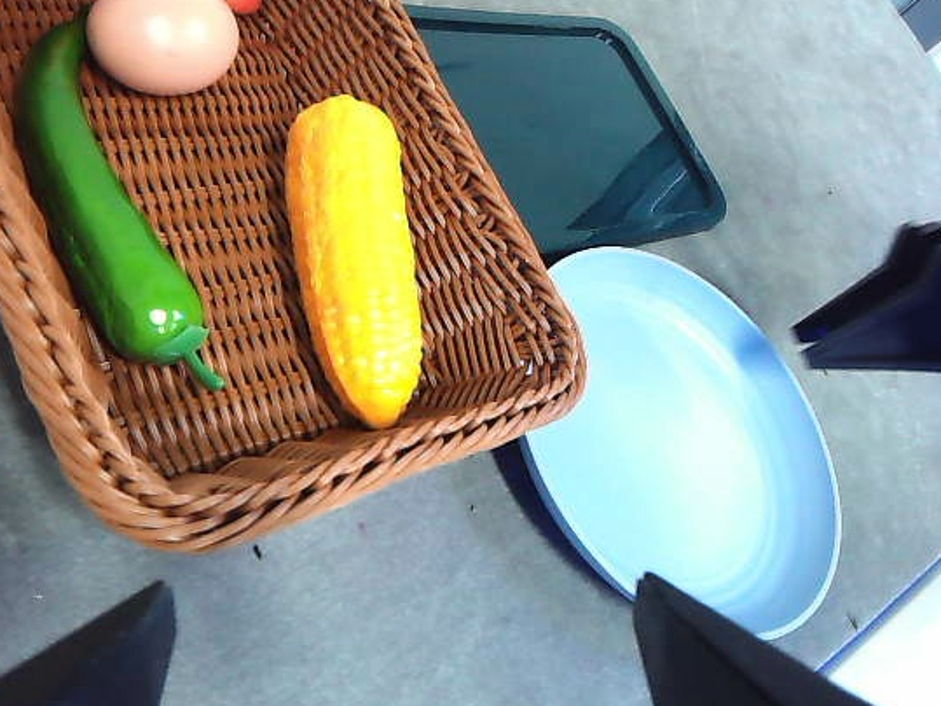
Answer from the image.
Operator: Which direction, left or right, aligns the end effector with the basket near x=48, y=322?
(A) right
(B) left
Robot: B
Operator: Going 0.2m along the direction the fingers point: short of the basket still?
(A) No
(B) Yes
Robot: A
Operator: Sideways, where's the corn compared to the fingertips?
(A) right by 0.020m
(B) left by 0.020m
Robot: B
